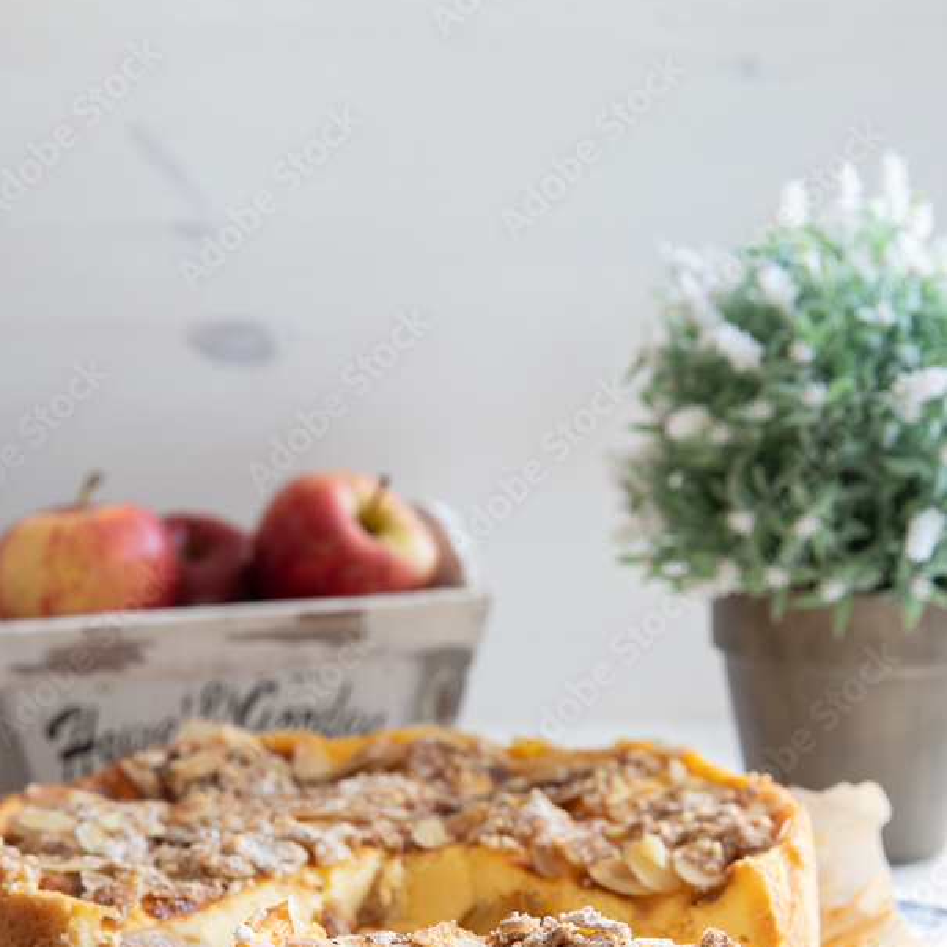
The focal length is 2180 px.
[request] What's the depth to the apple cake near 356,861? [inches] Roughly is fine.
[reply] 27
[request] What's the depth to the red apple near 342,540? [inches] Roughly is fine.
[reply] 33
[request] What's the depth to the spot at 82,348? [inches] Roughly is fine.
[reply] 38
